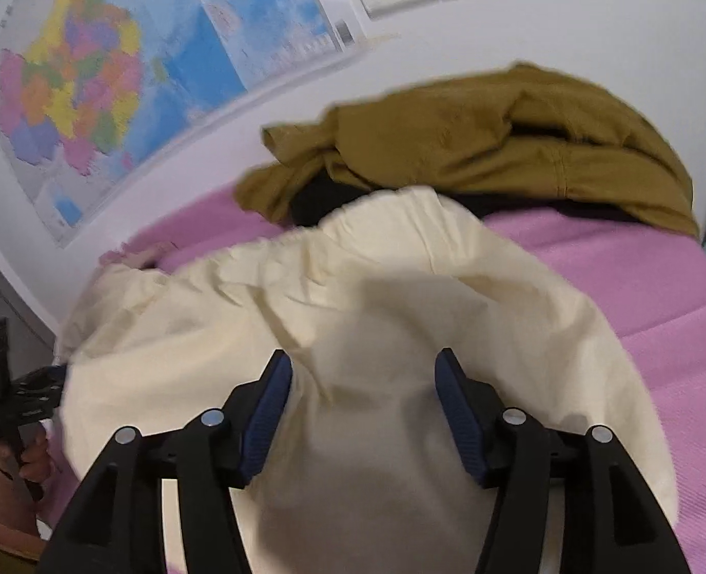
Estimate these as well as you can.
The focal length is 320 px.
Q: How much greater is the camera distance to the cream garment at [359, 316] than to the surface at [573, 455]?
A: about 9.3 cm
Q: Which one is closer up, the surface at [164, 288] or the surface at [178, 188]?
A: the surface at [164, 288]
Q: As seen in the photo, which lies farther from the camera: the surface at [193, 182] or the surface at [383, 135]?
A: the surface at [193, 182]
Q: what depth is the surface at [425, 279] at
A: about 15.1 cm
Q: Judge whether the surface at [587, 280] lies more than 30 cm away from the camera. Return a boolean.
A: false
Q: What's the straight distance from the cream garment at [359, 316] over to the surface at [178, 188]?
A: about 47.9 cm
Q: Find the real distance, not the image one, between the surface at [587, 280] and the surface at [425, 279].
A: about 10.3 cm
